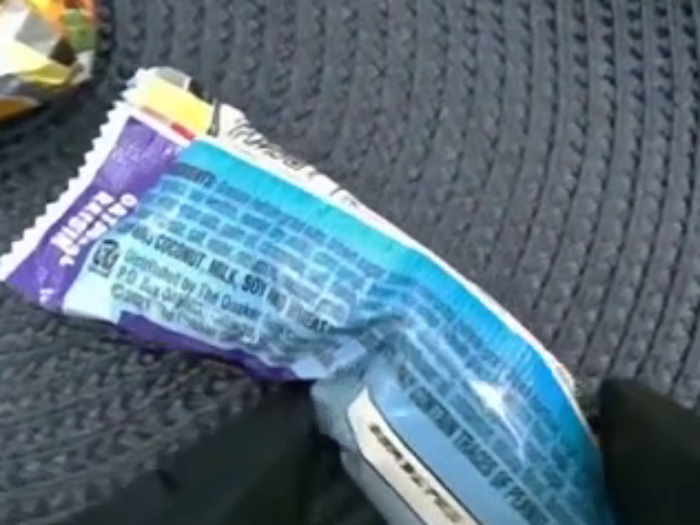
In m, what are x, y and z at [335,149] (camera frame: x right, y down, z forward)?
(-0.002, -0.018, 0.115)

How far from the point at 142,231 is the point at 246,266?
0.015 metres

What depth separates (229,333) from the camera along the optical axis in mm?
95

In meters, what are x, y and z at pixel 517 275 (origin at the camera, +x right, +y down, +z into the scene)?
(0.026, 0.002, 0.109)

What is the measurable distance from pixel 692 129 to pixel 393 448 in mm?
72

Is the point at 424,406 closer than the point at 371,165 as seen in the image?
Yes

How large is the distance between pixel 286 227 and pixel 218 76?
0.037 meters

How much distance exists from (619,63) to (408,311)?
0.060 metres

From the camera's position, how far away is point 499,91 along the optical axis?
0.117 m

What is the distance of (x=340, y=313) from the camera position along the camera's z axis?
93 millimetres

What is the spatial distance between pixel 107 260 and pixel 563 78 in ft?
0.249

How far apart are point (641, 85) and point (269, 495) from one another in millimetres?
88

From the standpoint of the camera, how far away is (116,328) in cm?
9.9

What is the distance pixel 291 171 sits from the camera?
0.099 meters

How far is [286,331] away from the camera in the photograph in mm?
94

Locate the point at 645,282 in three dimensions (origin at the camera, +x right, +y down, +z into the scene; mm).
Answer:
(46, 3, 108)

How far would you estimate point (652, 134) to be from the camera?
11.5cm

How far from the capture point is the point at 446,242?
0.363ft

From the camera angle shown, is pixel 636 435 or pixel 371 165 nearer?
pixel 636 435

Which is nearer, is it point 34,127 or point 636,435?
point 636,435

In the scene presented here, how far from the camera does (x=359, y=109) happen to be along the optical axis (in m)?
0.117
